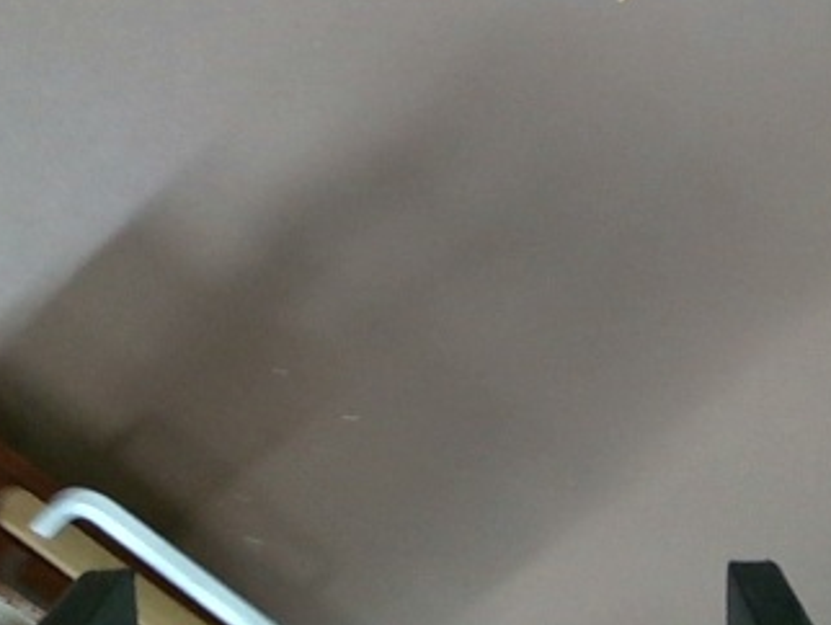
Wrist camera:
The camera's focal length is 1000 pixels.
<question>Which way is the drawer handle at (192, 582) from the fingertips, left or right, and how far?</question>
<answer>15 cm to the left.</answer>
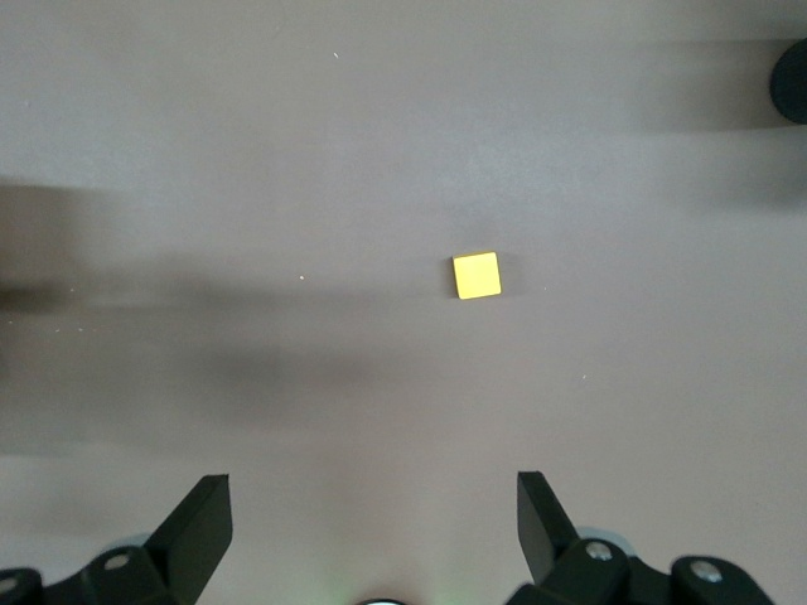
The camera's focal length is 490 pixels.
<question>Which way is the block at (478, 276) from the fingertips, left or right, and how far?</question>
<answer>10 cm to the right.</answer>
